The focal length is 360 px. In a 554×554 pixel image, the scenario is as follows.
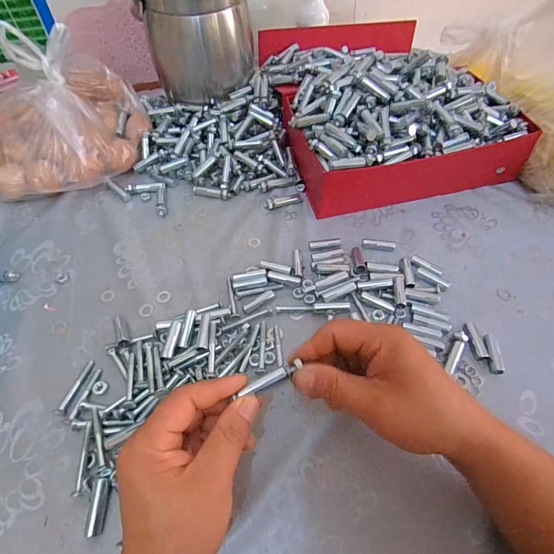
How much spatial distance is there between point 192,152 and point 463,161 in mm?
387

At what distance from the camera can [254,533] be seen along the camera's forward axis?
0.924 ft

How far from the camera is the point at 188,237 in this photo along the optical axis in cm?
46.4

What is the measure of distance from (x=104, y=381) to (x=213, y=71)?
0.475m

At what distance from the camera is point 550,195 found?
47.8 centimetres

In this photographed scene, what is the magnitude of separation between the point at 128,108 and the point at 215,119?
0.459 ft

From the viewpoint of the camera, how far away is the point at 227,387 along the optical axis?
25.7 cm

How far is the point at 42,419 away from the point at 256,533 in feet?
0.722

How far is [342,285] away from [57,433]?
0.311 metres

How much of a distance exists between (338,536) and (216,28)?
633 millimetres

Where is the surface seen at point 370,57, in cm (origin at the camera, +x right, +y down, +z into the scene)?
(12.5, -29.4, 47.7)

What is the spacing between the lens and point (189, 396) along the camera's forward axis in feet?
0.791

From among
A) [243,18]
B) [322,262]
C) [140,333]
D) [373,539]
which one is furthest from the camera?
[243,18]

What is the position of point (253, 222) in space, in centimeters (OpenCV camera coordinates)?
(-3.1, -7.3, 47.7)

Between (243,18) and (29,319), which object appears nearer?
(29,319)

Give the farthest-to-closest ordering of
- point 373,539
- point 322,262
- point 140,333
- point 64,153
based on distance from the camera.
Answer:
point 64,153
point 322,262
point 140,333
point 373,539

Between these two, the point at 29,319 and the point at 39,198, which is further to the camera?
the point at 39,198

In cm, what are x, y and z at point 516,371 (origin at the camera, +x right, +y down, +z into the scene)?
(23.5, 9.2, 35.2)

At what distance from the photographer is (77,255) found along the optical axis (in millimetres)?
450

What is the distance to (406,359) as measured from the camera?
248 millimetres

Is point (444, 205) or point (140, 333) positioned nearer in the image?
point (140, 333)

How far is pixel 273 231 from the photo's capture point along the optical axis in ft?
1.535

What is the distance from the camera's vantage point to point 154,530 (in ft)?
0.668
